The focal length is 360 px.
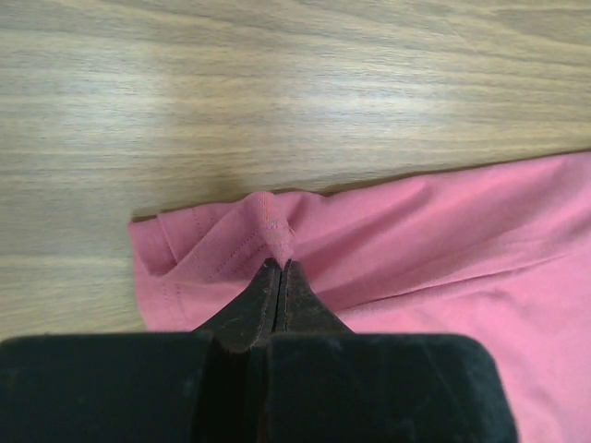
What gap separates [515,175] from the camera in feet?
0.669

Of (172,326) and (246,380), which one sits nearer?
(246,380)

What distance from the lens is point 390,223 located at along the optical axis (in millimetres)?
191

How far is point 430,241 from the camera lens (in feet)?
0.669

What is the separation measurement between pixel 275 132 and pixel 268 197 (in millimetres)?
29

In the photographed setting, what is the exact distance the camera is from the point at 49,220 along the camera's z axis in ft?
0.495

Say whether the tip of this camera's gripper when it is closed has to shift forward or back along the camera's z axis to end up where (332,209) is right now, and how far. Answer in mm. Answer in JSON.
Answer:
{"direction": "forward", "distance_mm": 30}

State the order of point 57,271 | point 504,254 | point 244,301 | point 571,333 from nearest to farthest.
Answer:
point 244,301, point 57,271, point 504,254, point 571,333

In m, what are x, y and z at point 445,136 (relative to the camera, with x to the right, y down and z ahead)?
(0.076, -0.047, 0.186)

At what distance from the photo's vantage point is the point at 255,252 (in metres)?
0.166

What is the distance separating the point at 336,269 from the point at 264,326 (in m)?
0.116

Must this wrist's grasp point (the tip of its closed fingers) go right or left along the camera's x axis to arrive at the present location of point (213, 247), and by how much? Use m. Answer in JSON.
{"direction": "left", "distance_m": 0.033}

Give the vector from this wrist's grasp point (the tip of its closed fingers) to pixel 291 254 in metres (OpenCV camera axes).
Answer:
(0.003, -0.004, 0.017)

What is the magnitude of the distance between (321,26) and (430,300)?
160 mm

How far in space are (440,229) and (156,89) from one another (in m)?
0.159

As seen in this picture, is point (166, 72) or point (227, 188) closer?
point (166, 72)

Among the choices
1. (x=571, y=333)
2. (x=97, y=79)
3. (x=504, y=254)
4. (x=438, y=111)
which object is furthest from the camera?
(x=571, y=333)

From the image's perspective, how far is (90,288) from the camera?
166mm

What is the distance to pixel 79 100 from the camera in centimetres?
13.8

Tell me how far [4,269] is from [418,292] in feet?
0.678

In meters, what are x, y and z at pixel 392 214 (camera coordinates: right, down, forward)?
(0.050, -0.006, 0.191)

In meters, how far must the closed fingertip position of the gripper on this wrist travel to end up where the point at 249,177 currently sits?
0.046

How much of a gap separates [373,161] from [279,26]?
0.246 feet

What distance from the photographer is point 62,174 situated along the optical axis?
14.6cm

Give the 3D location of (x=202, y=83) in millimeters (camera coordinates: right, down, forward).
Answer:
(-39, -59, 148)

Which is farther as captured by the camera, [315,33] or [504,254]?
[504,254]

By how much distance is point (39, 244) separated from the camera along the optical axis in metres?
0.153
